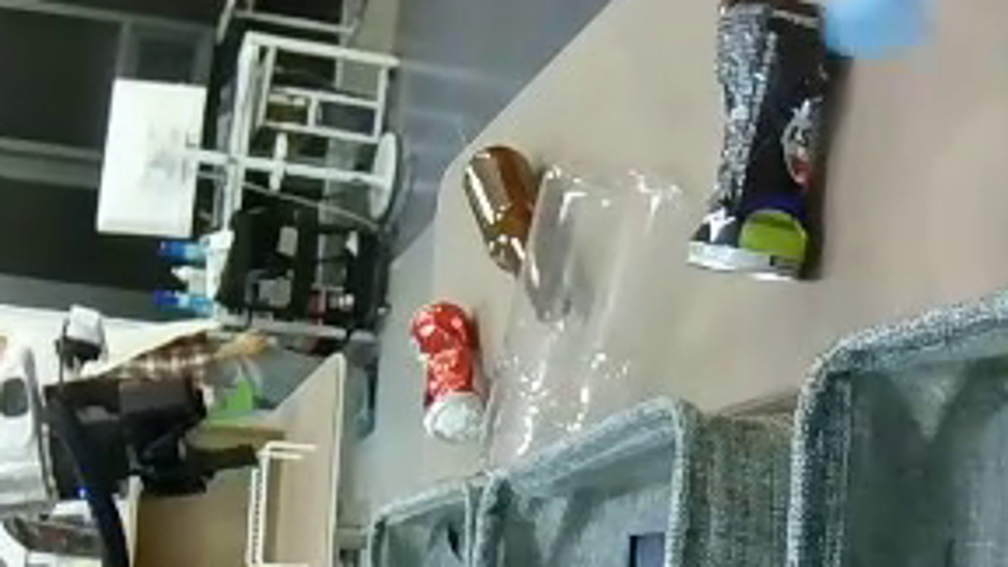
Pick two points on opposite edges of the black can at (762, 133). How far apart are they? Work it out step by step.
Physical size ≈ 4.4 cm
Opposite edges: (726, 129), (819, 141)
Apparent size = √((819 - 726)² + (141 - 129)²) = 94 px
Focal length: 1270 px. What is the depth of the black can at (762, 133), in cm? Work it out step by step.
Depth = focal length × physical size / apparent size = 1270 × 4.4 / 94 = 59.4 cm
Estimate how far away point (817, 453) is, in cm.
40.2
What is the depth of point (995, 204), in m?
0.448
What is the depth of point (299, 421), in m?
2.604
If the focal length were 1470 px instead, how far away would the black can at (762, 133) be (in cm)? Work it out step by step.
Depth = focal length × physical size / apparent size = 1470 × 4.4 / 94 = 68.8 cm
